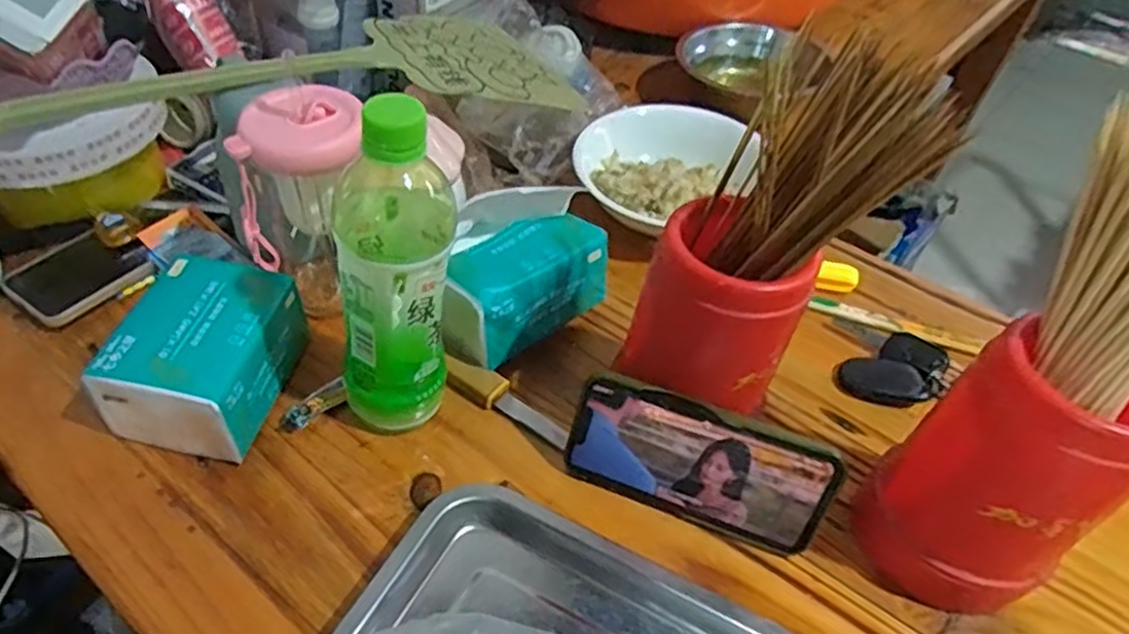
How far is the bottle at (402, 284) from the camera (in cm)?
42.1
